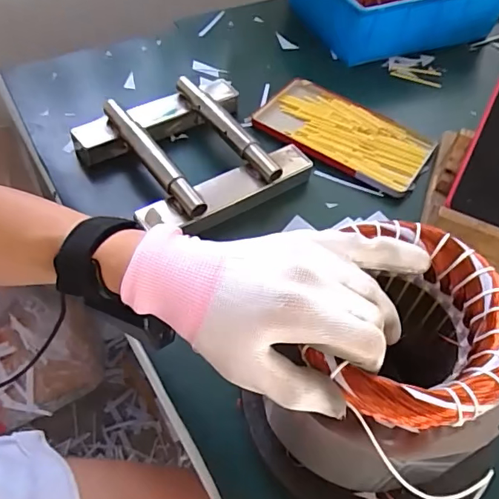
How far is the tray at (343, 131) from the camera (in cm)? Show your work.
Endpoints: (270, 98), (420, 173)
Actual size ≈ 20.0 cm
Size in the image = √((420 - 270)² + (173 - 98)²) = 168 px
Focal length ≈ 480 px
Depth = focal length × actual size / size in the image = 480 × 20.0 / 168 = 57.1 cm
